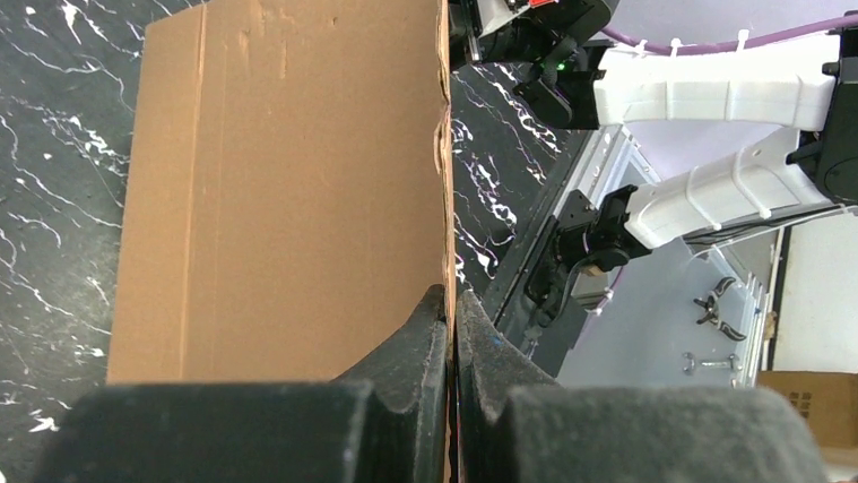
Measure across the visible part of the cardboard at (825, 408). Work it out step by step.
True size ≈ 31.7 cm
Opposite edges: (820, 372), (831, 447)
Size in pixels = √((831 - 820)² + (447 - 372)²) = 76 px
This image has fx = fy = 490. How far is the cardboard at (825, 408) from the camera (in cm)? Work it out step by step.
Distance = focal length · true size / size in pixels = 490 · 31.7 / 76 = 204.4 cm
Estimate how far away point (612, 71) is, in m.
0.430
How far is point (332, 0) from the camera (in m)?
0.215
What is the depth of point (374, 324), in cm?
17.0
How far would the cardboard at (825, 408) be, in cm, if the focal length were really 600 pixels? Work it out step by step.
Distance = focal length · true size / size in pixels = 600 · 31.7 / 76 = 250.3 cm
